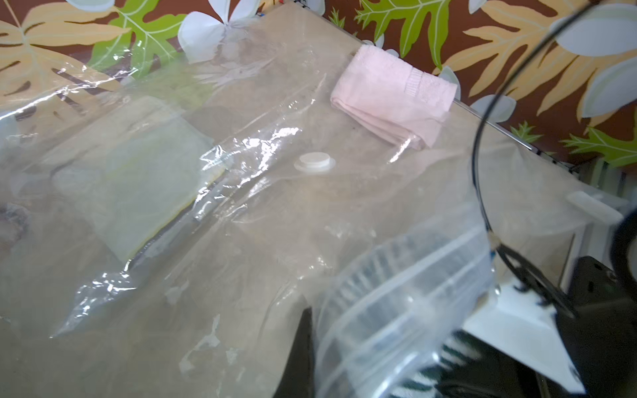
Q: Give your best guess for how wide the pink towel @ (x=394, y=98) is.
Options: 19.0 cm | 13.4 cm | 26.8 cm | 9.5 cm
A: 19.0 cm
Q: Quick one: depth of the pink towel @ (x=394, y=98)?
Options: 19.4 cm | 39.2 cm
A: 39.2 cm
